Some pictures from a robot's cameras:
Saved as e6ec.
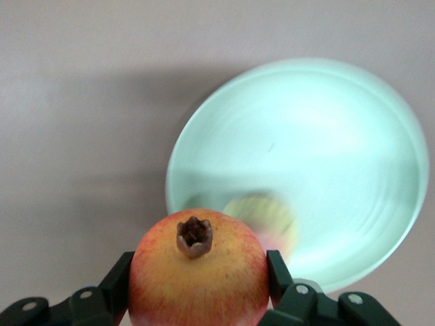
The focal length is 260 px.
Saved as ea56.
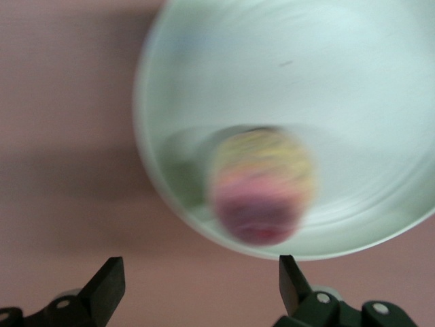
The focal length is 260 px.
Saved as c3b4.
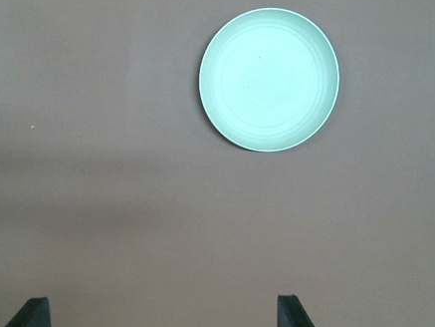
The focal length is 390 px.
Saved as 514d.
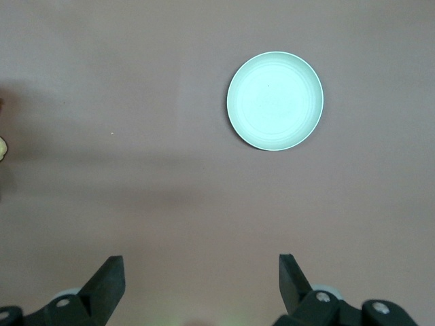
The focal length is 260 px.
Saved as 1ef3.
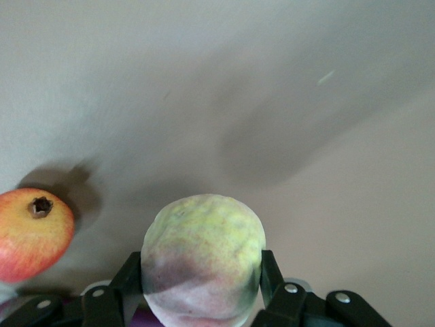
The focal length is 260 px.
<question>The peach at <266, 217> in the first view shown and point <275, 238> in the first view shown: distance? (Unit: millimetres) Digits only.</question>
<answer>24</answer>
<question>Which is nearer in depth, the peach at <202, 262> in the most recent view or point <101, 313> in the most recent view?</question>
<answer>point <101, 313> in the most recent view</answer>
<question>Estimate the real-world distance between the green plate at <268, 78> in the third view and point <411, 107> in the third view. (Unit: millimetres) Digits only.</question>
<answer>246</answer>
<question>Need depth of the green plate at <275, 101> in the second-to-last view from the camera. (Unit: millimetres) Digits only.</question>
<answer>624</answer>
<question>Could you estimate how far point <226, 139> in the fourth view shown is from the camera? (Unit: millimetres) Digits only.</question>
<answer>636</answer>
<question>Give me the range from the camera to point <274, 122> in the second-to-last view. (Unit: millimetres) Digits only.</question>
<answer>630</answer>
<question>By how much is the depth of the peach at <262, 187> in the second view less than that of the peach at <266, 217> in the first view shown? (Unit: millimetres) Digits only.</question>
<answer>105</answer>
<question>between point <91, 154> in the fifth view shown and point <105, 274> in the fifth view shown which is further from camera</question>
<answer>point <105, 274> in the fifth view shown</answer>
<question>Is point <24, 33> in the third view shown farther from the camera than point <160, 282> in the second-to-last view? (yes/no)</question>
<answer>no</answer>
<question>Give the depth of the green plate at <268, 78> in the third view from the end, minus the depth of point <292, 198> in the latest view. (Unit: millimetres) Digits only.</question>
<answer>379</answer>
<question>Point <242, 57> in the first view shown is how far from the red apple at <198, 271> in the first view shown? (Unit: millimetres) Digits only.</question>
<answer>182</answer>
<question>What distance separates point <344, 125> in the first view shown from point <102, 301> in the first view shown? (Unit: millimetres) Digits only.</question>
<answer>226</answer>
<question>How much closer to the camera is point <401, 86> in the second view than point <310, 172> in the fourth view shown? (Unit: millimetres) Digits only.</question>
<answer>476</answer>
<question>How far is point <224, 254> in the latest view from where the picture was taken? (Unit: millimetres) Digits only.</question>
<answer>132</answer>
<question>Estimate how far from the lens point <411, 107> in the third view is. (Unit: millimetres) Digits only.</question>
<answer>665</answer>
